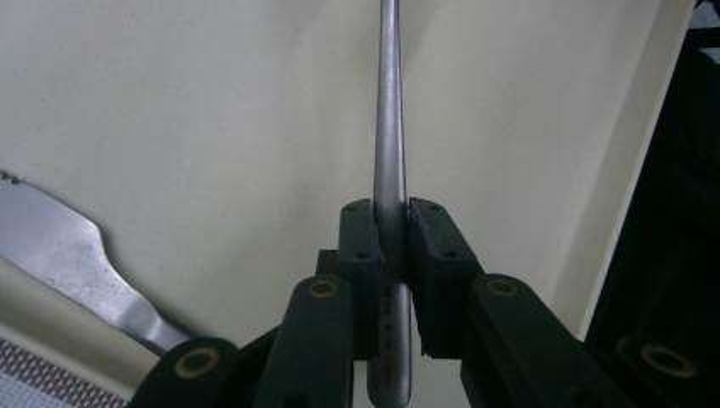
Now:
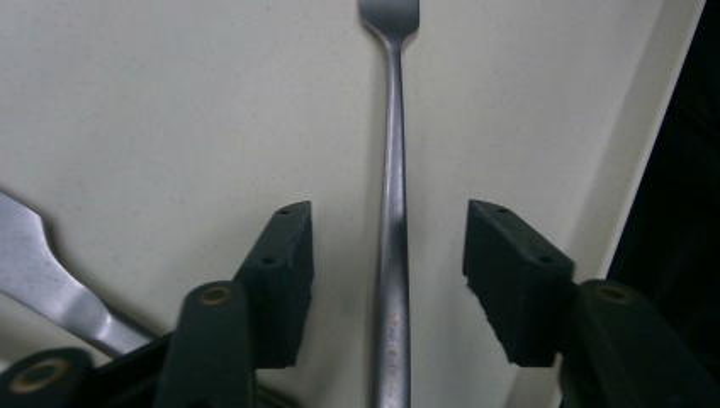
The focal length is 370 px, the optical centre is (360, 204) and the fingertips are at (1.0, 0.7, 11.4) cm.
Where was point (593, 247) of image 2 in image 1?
[589, 262]
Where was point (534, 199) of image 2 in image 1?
[535, 218]
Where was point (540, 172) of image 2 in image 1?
[540, 194]
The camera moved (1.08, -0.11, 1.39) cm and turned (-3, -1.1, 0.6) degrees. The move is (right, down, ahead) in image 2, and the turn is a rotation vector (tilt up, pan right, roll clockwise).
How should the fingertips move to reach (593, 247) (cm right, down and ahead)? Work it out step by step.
Same point in image 1: (589, 262)
Lens distortion: small
Corrected for the turn = (589, 262) rotated by (3, 1.1, -0.6) degrees = (598, 240)
Parallax in y = 240 - 247 = -7 px, too small to triangulate
Estimated depth ≈ 13.3 cm
Right of the camera = (x - centre x) × depth / focal length = (593 - 360) × 13.3 / 370 = 8.4 cm
Down from the camera = (y - centre y) × depth / focal length = (247 - 204) × 13.3 / 370 = 1.5 cm
From the fingertips = (right, down, depth) - fingertips = (8.4, 1.5, 13.3) - (1.0, 0.7, 11.4) = (7.4, 0.8, 1.9) cm
Between the fingers? no
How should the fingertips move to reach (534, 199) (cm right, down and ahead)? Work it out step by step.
Same point in image 1: (535, 218)
Lens distortion: small
Corrected for the turn = (535, 218) rotated by (3, 1.1, -0.6) degrees = (544, 197)
Parallax in x = 544 - 534 = 10 px
Pixels from centre = 544 - 360 = 184 px
Depth = (focal length × move right - pixels from centre × move ahead) / parallax = (370 × 1.08 - 184 × 1.39) / 10 = (399.6 - 255.76) / 10 = 143.84 / 10 = 14.4 cm
Right of the camera = (x - centre x) × depth / focal length = (534 - 360) × 14.4 / 370 = 6.8 cm
Down from the camera = (y - centre y) × depth / focal length = (199 - 204) × 14.4 / 370 = -0.2 cm
From the fingertips = (right, down, depth) - fingertips = (6.8, -0.2, 14.4) - (1.0, 0.7, 11.4) = (5.8, -0.9, 3.0) cm
Between the fingers? no
